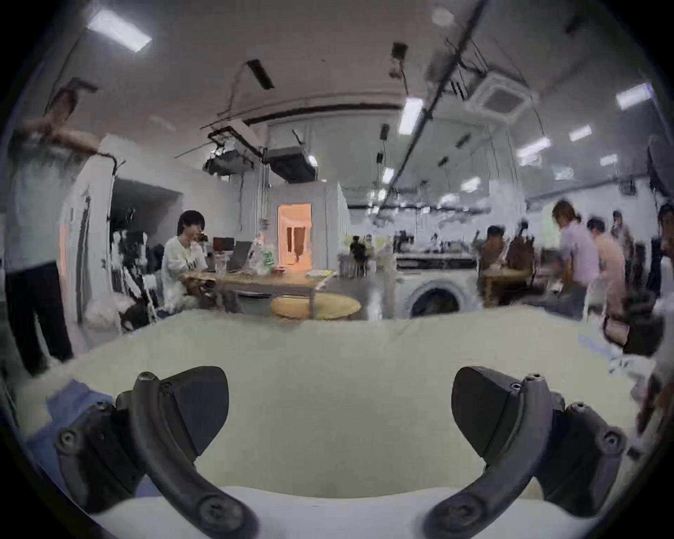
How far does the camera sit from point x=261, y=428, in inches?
10.5 in
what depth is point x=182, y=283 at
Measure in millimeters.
1249 mm
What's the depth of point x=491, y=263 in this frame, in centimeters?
141.6 cm
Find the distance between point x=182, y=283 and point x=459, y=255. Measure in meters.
2.008 m
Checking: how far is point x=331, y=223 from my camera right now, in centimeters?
615.8 cm
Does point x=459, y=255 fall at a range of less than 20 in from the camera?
no
